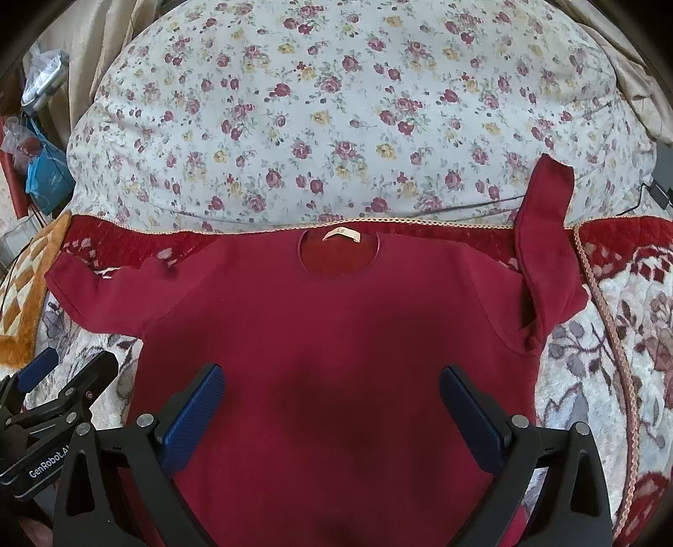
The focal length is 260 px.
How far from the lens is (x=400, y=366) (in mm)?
190

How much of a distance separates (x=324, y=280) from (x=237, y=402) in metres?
0.150

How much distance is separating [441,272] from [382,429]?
6.78 inches

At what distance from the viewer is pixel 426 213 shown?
0.341m

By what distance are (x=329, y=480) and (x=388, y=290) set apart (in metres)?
0.179

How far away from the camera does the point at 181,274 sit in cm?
29.1

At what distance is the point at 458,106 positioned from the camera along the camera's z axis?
280mm

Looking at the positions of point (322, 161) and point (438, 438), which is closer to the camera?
point (438, 438)

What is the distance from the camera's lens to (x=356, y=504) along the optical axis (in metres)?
0.121

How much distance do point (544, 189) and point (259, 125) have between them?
0.453 meters

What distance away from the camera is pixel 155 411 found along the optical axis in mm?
171

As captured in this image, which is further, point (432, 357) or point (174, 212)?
point (174, 212)

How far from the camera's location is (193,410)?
0.256 ft

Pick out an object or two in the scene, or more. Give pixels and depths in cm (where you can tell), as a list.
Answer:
- floral blanket [609,358]
- big flowered pillow [336,118]: 30.7 cm

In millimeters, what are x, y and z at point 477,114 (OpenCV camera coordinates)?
(218, -264, 277)

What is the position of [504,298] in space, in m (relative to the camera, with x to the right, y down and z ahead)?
(0.175, 0.009, 0.221)

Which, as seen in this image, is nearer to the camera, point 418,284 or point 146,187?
point 418,284

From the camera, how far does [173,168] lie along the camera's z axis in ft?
1.202
